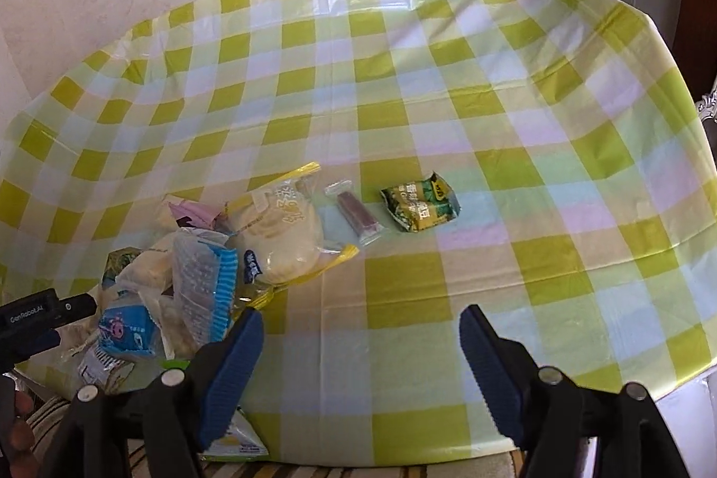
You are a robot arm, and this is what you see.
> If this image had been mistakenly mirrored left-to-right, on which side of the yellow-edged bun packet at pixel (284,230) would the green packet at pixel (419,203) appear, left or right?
left
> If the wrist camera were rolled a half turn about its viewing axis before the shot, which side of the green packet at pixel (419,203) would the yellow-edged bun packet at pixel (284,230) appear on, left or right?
right
